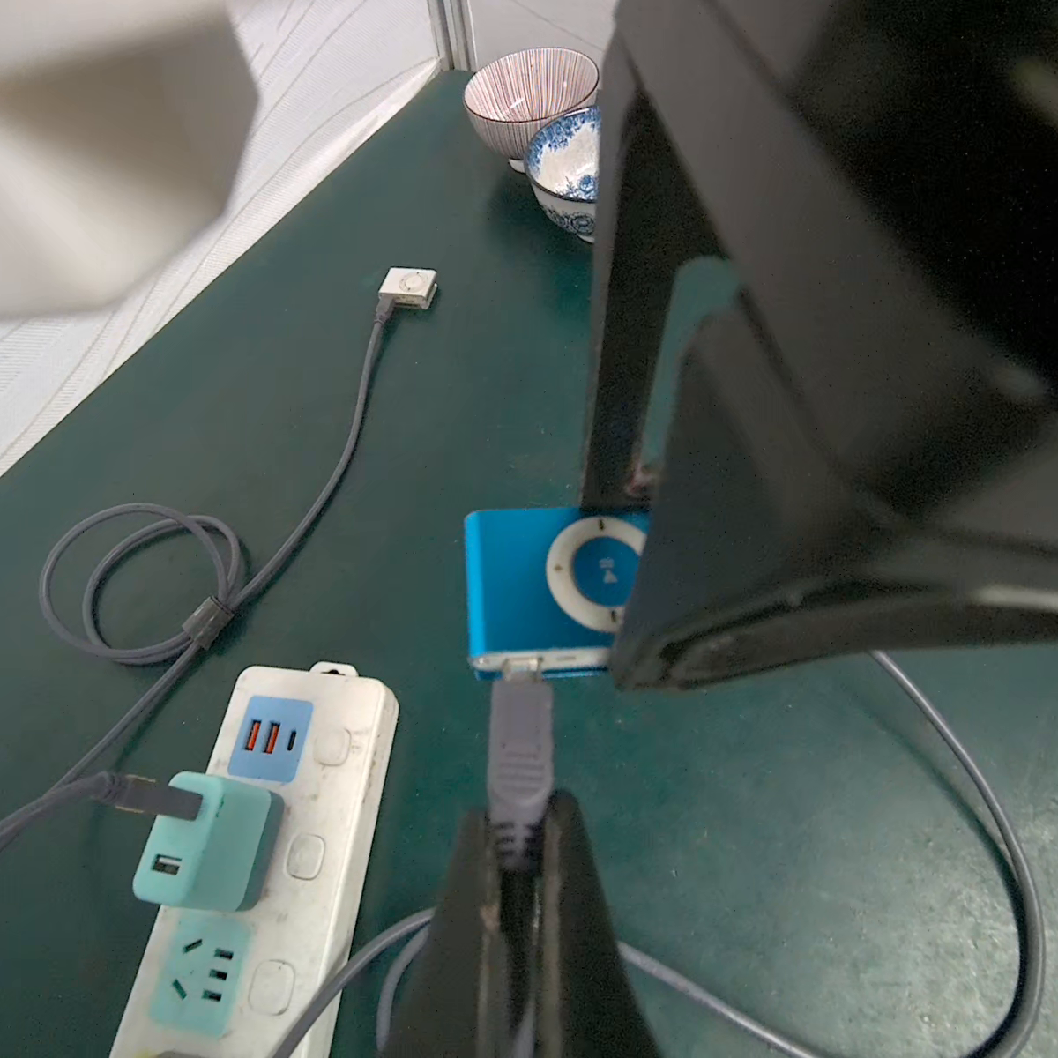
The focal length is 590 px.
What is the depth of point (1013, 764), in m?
0.251
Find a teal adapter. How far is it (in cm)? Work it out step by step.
Location: (210, 853)
Edge pixels: (152, 828), (267, 863)
Size in pixels = √((267 - 152)² + (863 - 828)²) = 120 px
Real size ≈ 4.6 cm
Distance from the camera = focal length × real size / size in pixels = 590 × 4.6 / 120 = 22.6 cm
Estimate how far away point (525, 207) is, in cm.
50.9
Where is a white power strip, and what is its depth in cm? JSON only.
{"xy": [245, 967], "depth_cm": 23.0}
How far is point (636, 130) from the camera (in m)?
0.070
